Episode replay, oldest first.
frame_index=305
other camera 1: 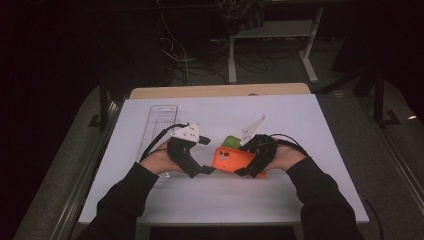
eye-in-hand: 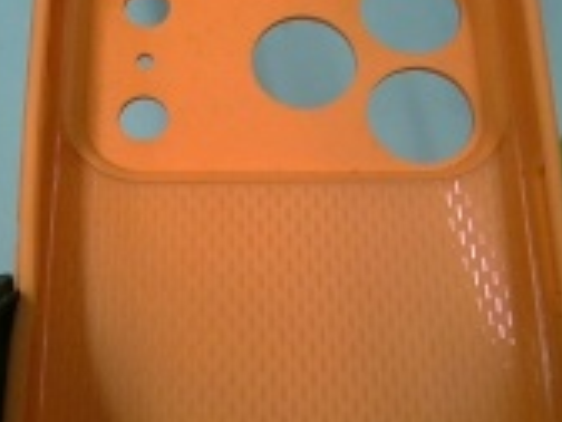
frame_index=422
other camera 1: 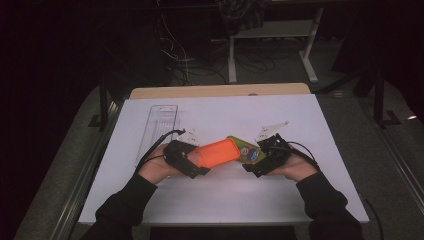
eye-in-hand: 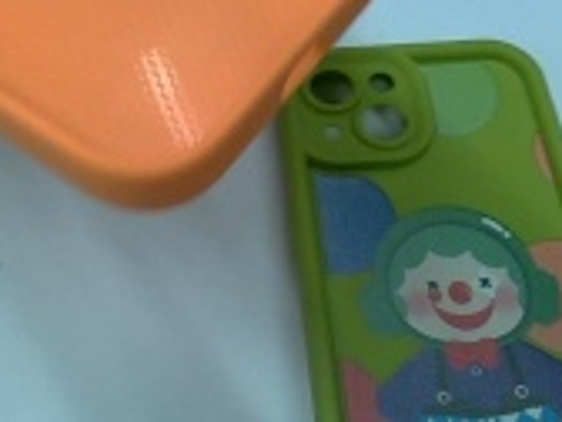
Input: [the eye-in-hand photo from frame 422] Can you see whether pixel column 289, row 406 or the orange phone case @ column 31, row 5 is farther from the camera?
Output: My answer is pixel column 289, row 406.
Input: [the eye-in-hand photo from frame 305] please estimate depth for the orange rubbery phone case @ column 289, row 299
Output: It's 3.6 inches away.
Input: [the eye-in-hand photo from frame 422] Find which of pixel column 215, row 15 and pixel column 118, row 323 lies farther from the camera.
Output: Pixel column 118, row 323 is further.
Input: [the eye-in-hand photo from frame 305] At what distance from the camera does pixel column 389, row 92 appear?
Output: That's 7.9 inches.
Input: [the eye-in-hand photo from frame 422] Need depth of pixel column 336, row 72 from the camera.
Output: Somewhere near 8.3 inches.
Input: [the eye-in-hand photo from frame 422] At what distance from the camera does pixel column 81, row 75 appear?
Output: Depth: 4.9 inches.
